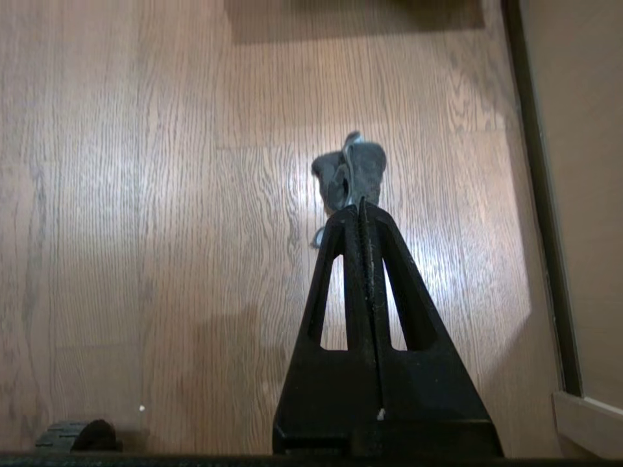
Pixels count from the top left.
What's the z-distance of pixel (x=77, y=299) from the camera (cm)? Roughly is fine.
Roughly 65 cm.
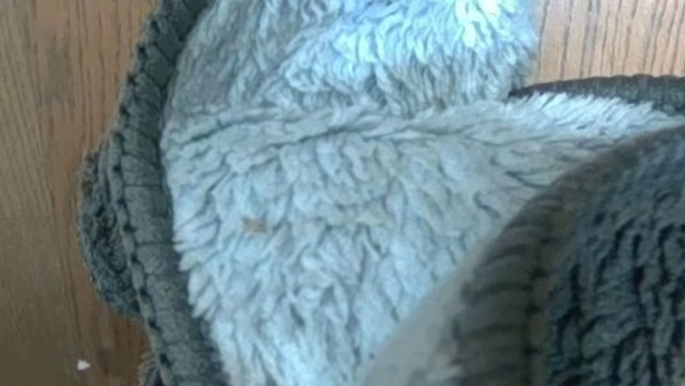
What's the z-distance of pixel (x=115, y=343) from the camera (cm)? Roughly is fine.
Roughly 48 cm.
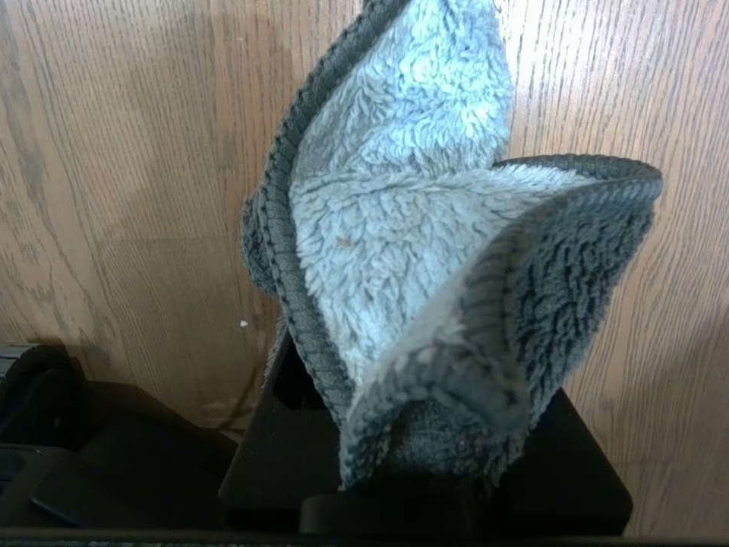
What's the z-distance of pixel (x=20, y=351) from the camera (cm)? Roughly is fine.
Roughly 44 cm.
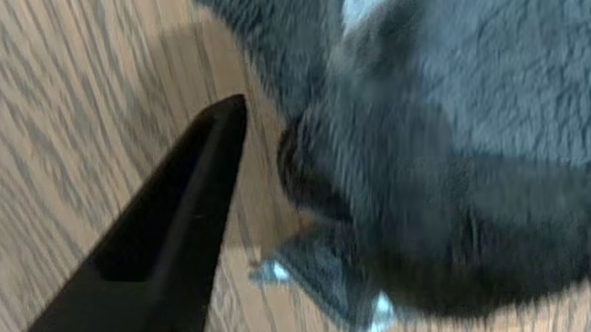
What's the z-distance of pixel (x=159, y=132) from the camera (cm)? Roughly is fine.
Roughly 19 cm.
